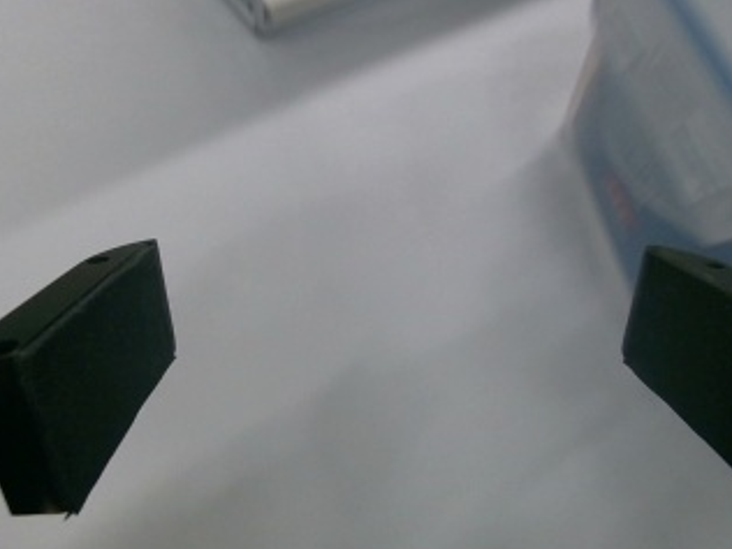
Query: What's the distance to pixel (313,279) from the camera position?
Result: 6.2 inches
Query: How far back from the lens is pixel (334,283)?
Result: 6.2 inches
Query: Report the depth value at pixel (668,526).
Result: 4.7 inches
